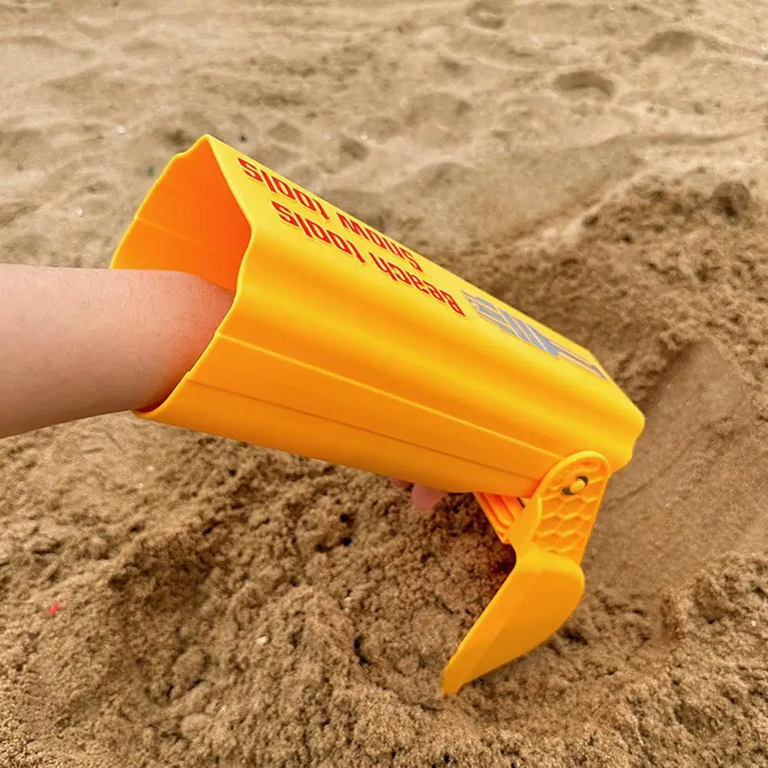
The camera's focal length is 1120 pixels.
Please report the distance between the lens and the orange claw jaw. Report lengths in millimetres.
Looks like 531 millimetres.
